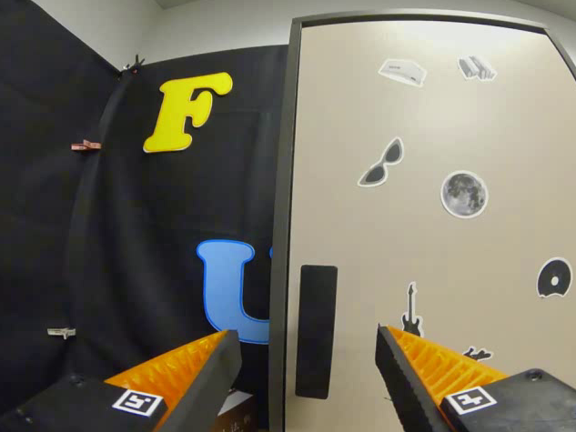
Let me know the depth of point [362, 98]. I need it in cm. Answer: The depth of point [362, 98] is 27.8 centimetres.
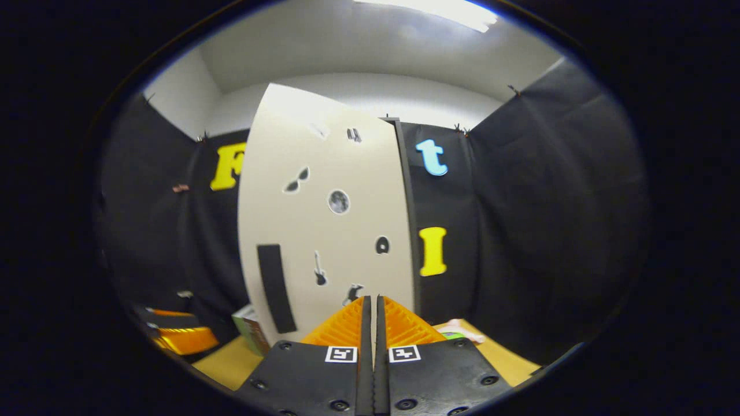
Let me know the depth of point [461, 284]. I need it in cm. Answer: The depth of point [461, 284] is 93.0 centimetres.
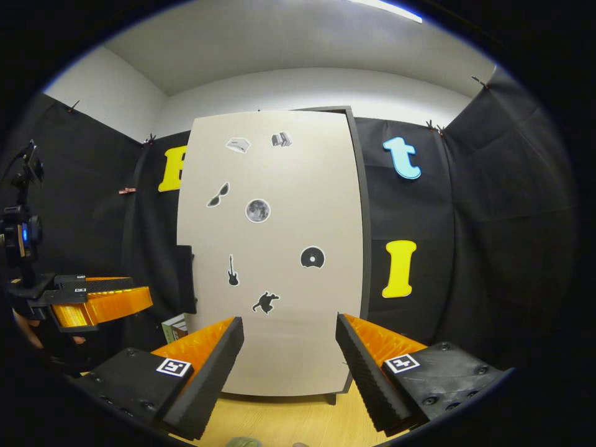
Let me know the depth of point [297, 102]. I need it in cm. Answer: The depth of point [297, 102] is 118.7 centimetres.
